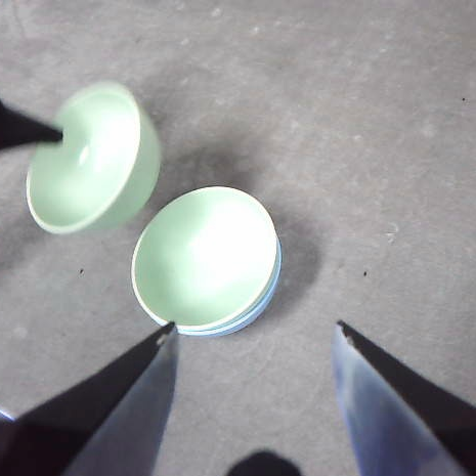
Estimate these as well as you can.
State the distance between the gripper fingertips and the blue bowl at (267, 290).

262 mm

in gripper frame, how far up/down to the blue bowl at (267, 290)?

107 mm down

